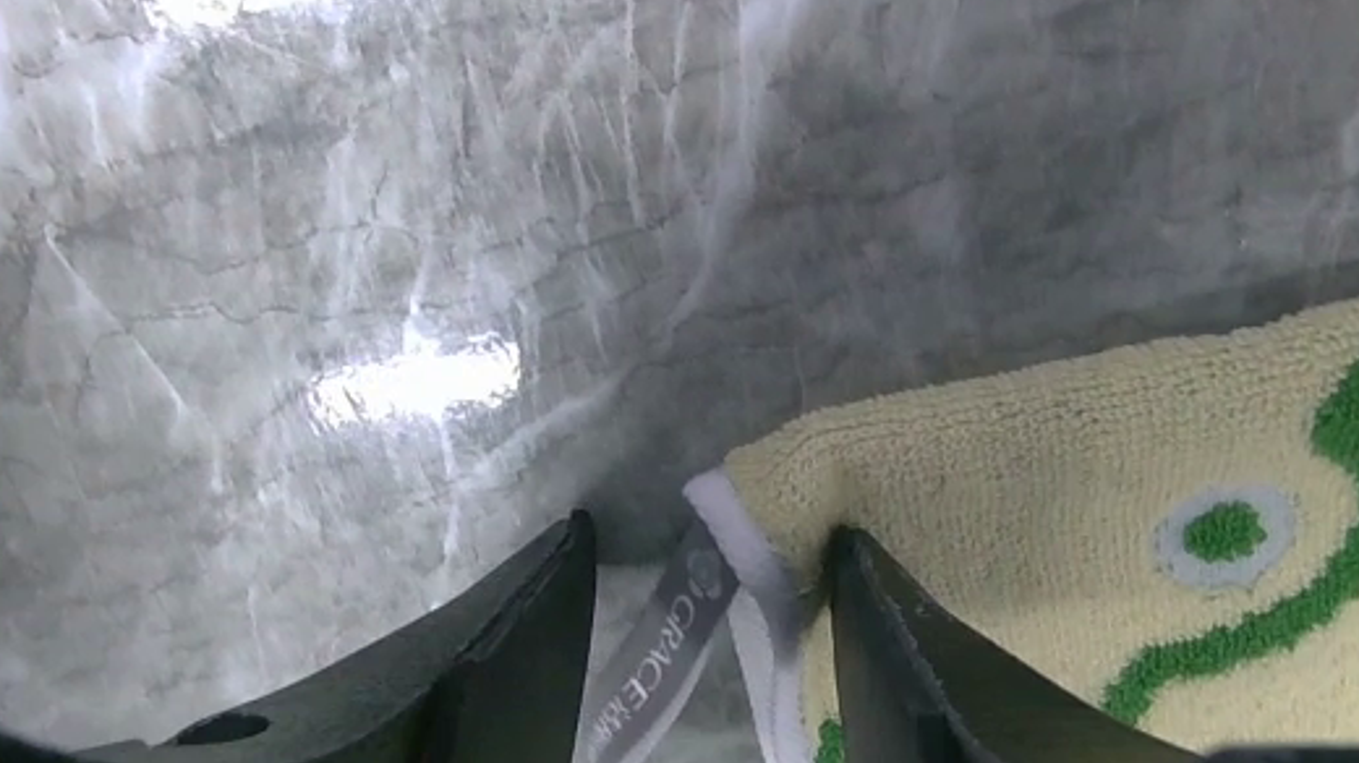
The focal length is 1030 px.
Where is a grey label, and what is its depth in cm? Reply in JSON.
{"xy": [646, 680], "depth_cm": 16.2}
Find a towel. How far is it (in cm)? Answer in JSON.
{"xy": [1305, 529], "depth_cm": 14.8}
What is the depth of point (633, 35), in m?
0.121
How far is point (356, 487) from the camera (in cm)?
14.8
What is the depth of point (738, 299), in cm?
13.6
